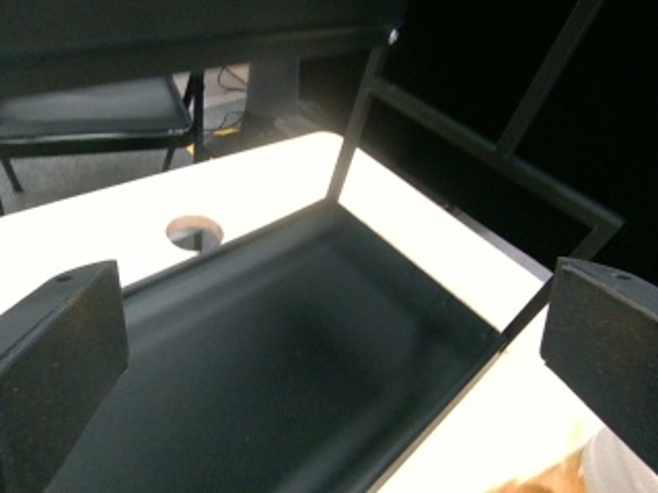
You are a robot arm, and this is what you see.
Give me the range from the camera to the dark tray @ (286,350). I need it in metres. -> Roughly 0.279 metres.
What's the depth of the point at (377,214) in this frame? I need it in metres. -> Roughly 0.420 metres.
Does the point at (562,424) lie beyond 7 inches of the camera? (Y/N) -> Y.
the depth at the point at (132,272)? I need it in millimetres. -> Roughly 296 millimetres.
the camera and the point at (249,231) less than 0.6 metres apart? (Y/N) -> Y.
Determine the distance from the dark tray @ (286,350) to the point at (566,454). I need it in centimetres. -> Roughly 18.2 centimetres.
